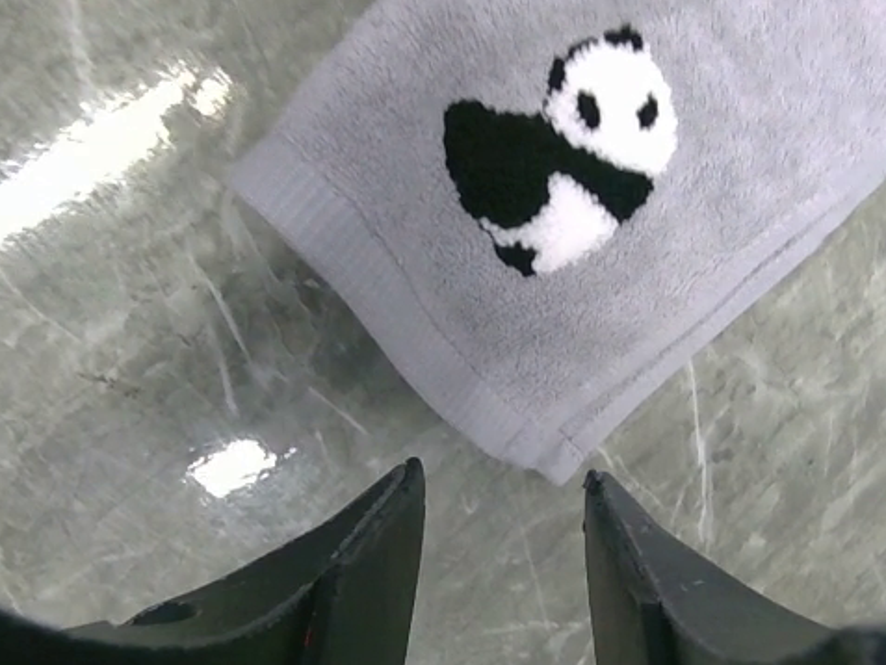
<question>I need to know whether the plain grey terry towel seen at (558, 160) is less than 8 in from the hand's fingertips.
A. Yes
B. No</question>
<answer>A</answer>
